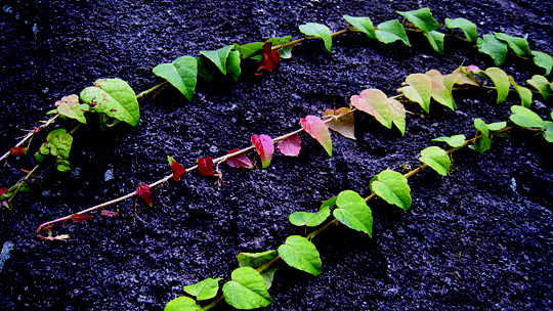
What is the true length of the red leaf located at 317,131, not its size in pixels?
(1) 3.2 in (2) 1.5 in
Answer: 2
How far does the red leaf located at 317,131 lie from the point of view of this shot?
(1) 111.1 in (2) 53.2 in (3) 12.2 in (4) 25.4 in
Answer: 3
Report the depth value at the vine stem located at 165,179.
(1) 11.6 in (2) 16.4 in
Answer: 1
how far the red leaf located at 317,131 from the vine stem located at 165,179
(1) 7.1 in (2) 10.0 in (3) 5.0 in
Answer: 3
